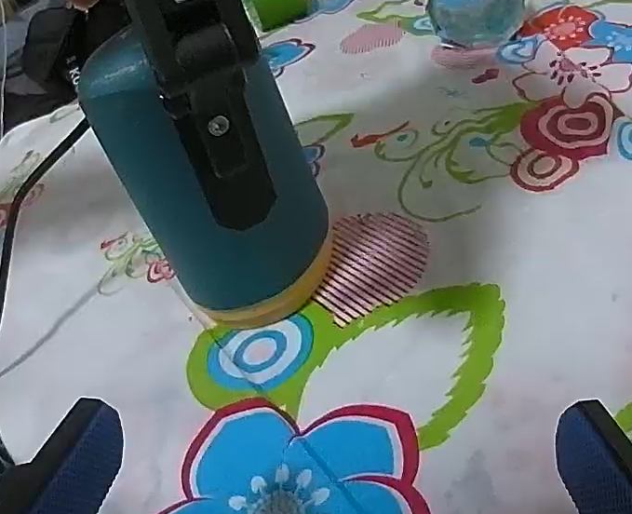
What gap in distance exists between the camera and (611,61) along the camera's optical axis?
271 millimetres

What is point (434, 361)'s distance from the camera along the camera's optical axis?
17.4 centimetres

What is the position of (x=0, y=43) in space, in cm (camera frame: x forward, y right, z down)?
(124.0, -81.6, -54.2)

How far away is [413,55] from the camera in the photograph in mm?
346

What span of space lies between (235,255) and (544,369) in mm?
105

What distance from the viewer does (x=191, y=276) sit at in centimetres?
19.8

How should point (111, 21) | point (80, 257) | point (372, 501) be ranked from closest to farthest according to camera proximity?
point (372, 501), point (80, 257), point (111, 21)

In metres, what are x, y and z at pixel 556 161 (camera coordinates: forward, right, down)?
(0.223, 0.100, -0.040)

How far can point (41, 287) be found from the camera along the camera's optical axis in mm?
283

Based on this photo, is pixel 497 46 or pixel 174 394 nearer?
pixel 174 394

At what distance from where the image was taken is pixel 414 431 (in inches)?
6.19

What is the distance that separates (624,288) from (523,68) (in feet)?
0.561

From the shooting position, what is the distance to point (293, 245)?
197mm

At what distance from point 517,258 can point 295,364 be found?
0.086 m

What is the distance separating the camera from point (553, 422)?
144 mm

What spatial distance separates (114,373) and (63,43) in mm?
987

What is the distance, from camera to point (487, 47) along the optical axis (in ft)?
1.071

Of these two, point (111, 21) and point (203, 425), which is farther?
point (111, 21)

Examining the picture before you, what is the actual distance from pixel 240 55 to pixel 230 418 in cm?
12.3

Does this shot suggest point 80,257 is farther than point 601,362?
Yes

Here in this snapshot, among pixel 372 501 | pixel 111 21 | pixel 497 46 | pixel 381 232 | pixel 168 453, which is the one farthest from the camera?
pixel 111 21

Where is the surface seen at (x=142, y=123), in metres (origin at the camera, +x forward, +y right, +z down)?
(0.155, -0.049, -0.038)

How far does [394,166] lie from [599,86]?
0.384ft
